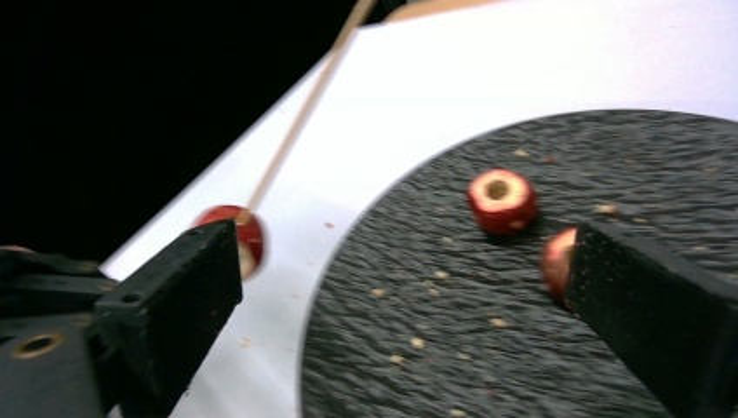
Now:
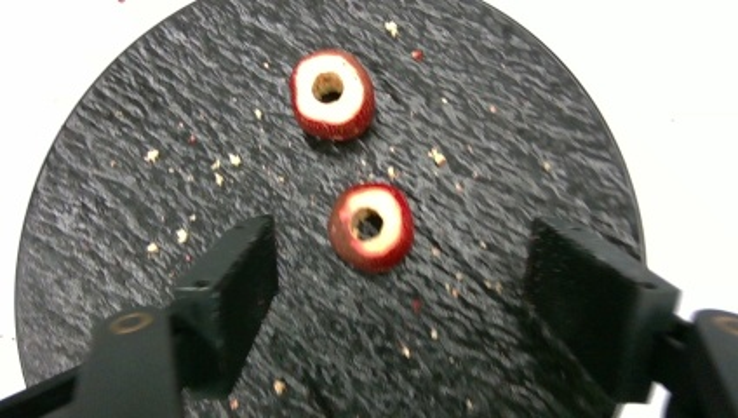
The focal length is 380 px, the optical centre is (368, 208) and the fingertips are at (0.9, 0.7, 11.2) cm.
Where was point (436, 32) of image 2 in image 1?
[556, 142]
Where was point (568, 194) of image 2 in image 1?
out of view
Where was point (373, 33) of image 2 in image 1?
[509, 161]
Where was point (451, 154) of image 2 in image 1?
[614, 203]
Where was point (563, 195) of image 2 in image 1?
out of view
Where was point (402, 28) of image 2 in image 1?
[528, 151]
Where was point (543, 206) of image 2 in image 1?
[734, 212]
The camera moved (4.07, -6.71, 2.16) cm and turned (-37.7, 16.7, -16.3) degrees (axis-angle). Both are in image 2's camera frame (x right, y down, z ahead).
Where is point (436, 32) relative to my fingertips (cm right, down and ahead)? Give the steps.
Same point in image 1: (556, 142)
Lens distortion: small
Corrected for the turn = (556, 142) rotated by (37.7, -16.7, 16.3) degrees = (524, -104)
Shift in y = -104 − 32 = -136 px
Pixels from centre = -104 − 208 = -312 px
Depth = (focal length × move down − pixels from centre × move ahead) / shift = (380 × (-6.71) − (-312) × 2.16) / (-136) = (-2549.8 − (-673.92)) / (-136) = -1875.88 / (-136) = 13.8 cm
Right of the camera = (x − centre x) × depth / focal length = (436 − 368) × 13.8 / 380 = 2.5 cm
Down from the camera = (y − centre y) × depth / focal length = (32 − 208) × 13.8 / 380 = -6.4 cm
Offset = (right, down, depth) − fingertips = (2.5, -6.4, 13.8) − (0.9, 0.7, 11.2) = (1.6, -7.1, 2.6) cm
Is that point where the fingertips would close? no
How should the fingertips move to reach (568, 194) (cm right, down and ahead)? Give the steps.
Same point in image 1: out of view, so can't triangulate
Depth by eye ≈ 12.4 cm
Right of the camera = (x − centre x) × depth / focal length = (568 − 368) × 12.4 / 380 = 6.5 cm
Down from the camera = (y − centre y) × depth / focal length = (194 − 208) × 12.4 / 380 = -0.5 cm
Offset = (right, down, depth) − fingertips = (6.5, -0.5, 12.4) − (0.9, 0.7, 11.2) = (5.6, -1.2, 1.2) cm
Is that point where the fingertips would close? no
